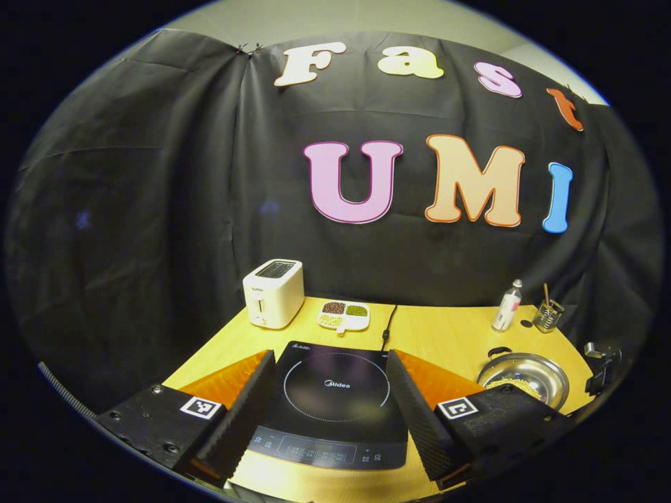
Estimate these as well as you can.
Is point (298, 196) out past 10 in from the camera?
yes
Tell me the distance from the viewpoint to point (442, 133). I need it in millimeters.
536 mm
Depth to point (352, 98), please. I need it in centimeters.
56.9 cm
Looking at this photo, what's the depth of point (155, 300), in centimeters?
47.8 cm
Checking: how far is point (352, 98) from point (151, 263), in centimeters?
84.2 cm
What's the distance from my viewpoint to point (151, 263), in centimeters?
46.8 cm
